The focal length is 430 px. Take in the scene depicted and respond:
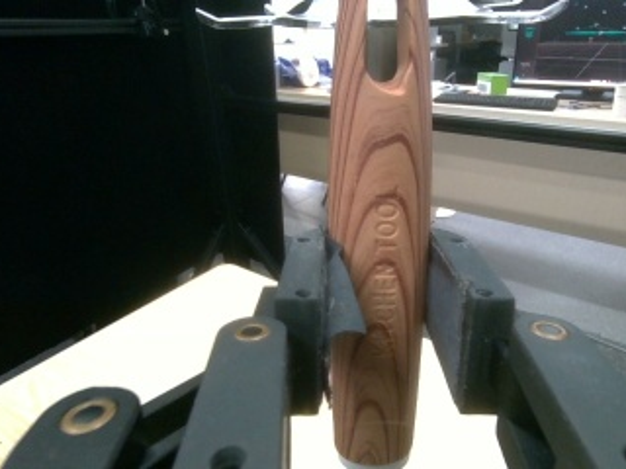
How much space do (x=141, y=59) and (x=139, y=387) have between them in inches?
42.20

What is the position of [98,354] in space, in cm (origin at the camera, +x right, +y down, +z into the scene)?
(-27.8, 15.7, 56.7)

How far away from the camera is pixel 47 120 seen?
1.146m

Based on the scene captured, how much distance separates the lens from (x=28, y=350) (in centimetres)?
127.2

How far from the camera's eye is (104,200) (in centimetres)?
131.5

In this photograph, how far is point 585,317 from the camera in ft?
4.946

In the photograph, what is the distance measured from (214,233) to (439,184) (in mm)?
870

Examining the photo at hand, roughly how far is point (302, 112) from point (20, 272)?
3.051 feet

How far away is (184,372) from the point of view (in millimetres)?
532

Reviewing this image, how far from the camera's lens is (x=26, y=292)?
122.5 cm

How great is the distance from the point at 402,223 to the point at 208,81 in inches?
53.82

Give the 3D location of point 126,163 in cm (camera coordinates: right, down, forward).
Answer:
(-57.0, -21.9, 133.2)

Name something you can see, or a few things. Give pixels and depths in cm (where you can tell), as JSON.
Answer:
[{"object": "desk", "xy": [589, 108]}, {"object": "handle", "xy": [380, 225], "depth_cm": 9.4}]

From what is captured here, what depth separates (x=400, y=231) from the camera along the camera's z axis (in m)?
0.094

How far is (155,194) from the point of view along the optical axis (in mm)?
1435

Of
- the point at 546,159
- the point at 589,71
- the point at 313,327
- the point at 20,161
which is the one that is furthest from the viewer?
the point at 589,71

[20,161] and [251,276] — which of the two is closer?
[251,276]

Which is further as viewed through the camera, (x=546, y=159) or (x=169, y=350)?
(x=546, y=159)
